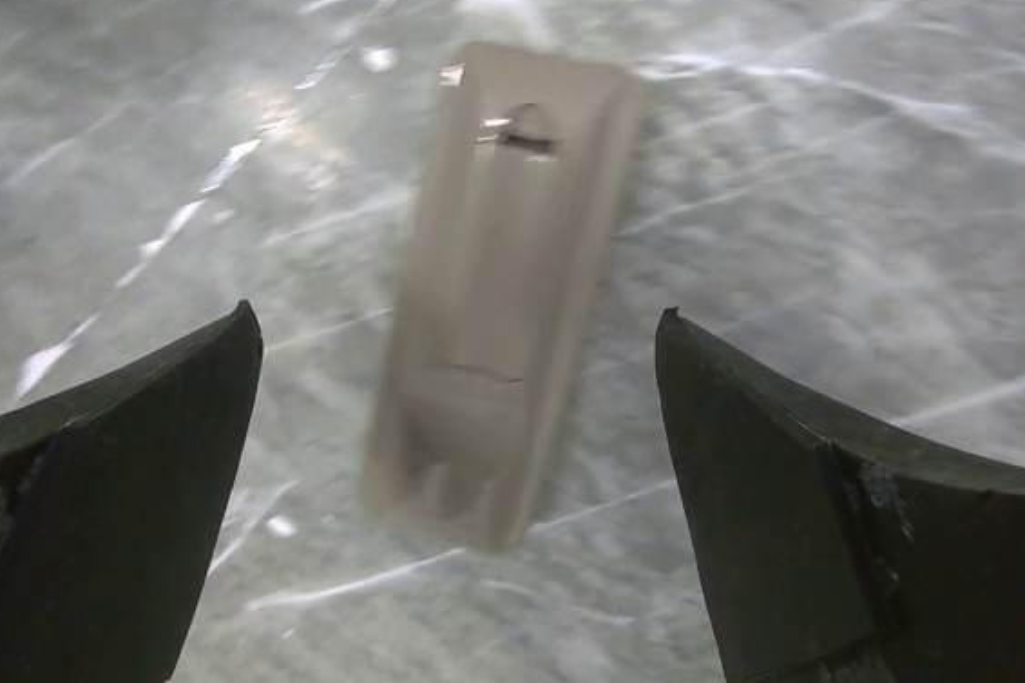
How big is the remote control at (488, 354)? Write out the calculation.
True size ≈ 14.2 cm
Edges: (451, 539), (549, 55)
Size in pixels = sqrt((549 - 451)^2 + (539 - 55)^2) = 494 px
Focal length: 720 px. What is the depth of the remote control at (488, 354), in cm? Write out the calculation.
Distance from the camera = focal length * true size / size in pixels = 720 * 14.2 / 494 = 20.7 cm
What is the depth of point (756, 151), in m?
0.180
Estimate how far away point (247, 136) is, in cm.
19.3
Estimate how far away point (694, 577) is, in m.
0.207
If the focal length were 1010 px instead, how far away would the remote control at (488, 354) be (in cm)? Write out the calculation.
Distance from the camera = focal length * true size / size in pixels = 1010 * 14.2 / 494 = 29.0 cm
